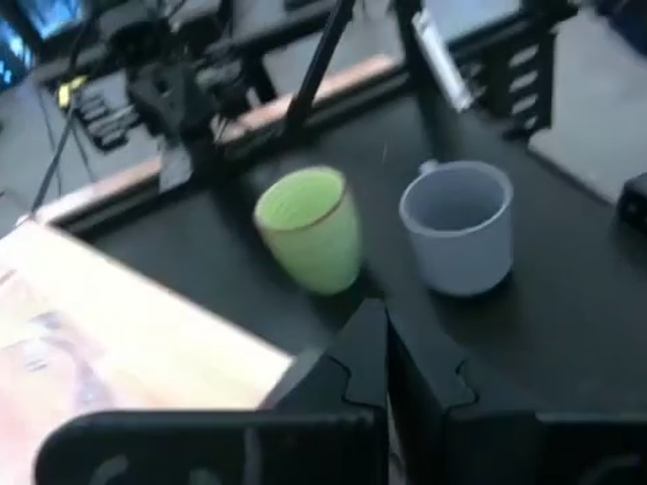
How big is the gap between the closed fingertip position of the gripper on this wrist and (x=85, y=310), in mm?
267

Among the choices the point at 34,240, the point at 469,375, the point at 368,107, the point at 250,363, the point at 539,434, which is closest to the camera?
the point at 539,434

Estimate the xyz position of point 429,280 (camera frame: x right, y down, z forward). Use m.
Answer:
(0.096, 0.035, 0.390)

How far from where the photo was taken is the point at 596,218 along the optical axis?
0.40 metres

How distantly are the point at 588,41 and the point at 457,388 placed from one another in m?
2.84

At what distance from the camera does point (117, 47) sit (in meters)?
0.45

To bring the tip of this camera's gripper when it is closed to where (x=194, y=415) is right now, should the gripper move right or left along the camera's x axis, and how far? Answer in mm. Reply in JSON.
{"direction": "left", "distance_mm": 26}

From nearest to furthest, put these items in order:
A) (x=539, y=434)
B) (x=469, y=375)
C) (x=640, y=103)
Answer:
(x=539, y=434)
(x=469, y=375)
(x=640, y=103)

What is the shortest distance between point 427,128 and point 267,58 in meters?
0.58

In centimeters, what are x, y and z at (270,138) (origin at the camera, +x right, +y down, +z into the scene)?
(-8.4, -16.6, 70.2)

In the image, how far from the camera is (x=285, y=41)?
3.312 ft

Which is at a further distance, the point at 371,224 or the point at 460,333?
the point at 371,224

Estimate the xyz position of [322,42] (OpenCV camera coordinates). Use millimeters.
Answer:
(0, -300, 656)

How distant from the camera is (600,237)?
1.254 ft

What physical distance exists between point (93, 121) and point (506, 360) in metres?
0.46

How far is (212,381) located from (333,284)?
0.21 meters

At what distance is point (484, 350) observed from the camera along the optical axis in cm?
34.4

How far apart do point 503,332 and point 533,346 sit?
1.01 inches

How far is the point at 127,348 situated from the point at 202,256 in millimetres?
294

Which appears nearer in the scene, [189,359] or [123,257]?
[189,359]

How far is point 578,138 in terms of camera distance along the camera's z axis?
1727 millimetres

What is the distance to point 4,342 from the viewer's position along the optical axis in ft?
1.02

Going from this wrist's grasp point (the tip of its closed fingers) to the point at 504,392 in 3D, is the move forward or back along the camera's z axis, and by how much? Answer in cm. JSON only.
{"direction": "back", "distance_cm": 4.7}

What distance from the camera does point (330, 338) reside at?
1.324 feet

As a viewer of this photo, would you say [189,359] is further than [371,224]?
No

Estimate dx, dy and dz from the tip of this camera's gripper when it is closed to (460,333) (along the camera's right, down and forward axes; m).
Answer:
(0.100, 0.057, 0.254)

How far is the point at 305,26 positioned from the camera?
1.00 m
